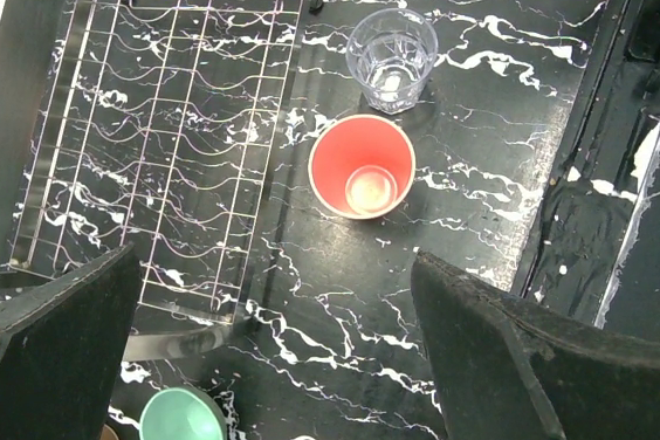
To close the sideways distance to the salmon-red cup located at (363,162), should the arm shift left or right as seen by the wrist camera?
right

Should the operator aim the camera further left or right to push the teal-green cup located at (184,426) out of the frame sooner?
right

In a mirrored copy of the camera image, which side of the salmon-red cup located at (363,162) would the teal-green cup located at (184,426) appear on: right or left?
right

